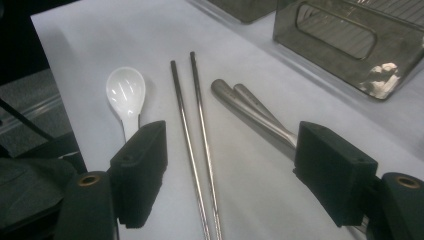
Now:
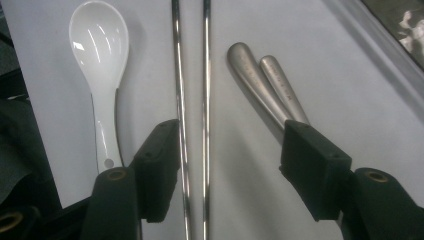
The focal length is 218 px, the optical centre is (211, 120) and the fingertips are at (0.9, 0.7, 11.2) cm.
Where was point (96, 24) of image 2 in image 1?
[124, 79]
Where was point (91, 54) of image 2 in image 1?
[120, 95]
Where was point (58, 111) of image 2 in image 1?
[94, 137]
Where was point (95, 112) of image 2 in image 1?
[125, 128]
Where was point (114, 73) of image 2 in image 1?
[137, 105]
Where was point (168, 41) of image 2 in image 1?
[171, 87]
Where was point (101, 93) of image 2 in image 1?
[128, 117]
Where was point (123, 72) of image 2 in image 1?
[143, 104]
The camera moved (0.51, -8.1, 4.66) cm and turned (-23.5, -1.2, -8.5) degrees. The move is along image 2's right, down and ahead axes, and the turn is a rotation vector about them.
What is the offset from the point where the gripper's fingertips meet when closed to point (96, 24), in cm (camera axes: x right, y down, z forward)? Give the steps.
In image 1: (124, 79)
Lens distortion: small
Without the rotation = (124, 79) rotated by (23.5, 1.2, 8.5) degrees = (128, -43)
Parallax in y = -43 − 24 = -67 px
Pixels from centre = -43 − 120 = -163 px
Depth = (focal length × move down − pixels from centre × move ahead) / parallax = (218 × (-8.1) − (-163) × 4.66) / (-67) = (-1765.8 − (-759.58)) / (-67) = -1006.22 / (-67) = 15.0 cm
Right of the camera = (x − centre x) × depth / focal length = (96 − 211) × 15.0 / 218 = -7.9 cm
Down from the camera = (y − centre y) × depth / focal length = (24 − 120) × 15.0 / 218 = -6.6 cm
From the fingertips = (right, down, depth) − fingertips = (-7.9, -6.6, 15.0) − (0.9, 0.7, 11.2) = (-8.8, -7.3, 3.8) cm
Between the fingers? no
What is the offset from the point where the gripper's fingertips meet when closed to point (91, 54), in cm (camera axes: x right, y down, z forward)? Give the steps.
In image 1: (120, 95)
Lens distortion: small
Without the rotation = (120, 95) rotated by (23.5, 1.2, 8.5) degrees = (124, -21)
Parallax in y = -21 − 54 = -75 px
Pixels from centre = -21 − 120 = -141 px
Depth = (focal length × move down − pixels from centre × move ahead) / parallax = (218 × (-8.1) − (-141) × 4.66) / (-75) = (-1765.8 − (-657.06)) / (-75) = -1108.74 / (-75) = 14.8 cm
Right of the camera = (x − centre x) × depth / focal length = (91 − 211) × 14.8 / 218 = -8.1 cm
Down from the camera = (y − centre y) × depth / focal length = (54 − 120) × 14.8 / 218 = -4.5 cm
From the fingertips = (right, down, depth) − fingertips = (-8.1, -4.5, 14.8) − (0.9, 0.7, 11.2) = (-9.0, -5.2, 3.6) cm
Between the fingers? no
